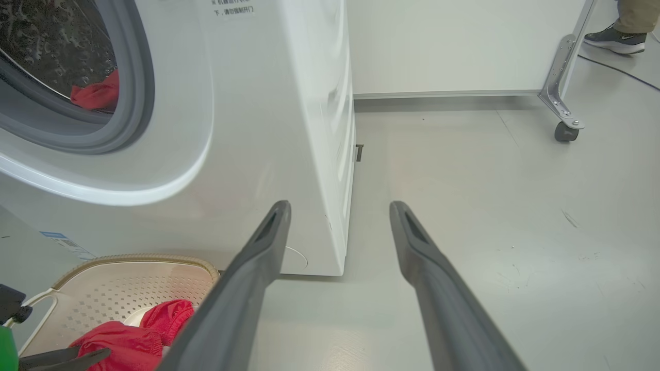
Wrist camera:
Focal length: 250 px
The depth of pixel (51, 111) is 31 centimetres.
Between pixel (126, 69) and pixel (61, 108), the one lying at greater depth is pixel (61, 108).
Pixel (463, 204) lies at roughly 56 centimetres from the camera.
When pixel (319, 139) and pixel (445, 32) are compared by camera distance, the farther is pixel (445, 32).
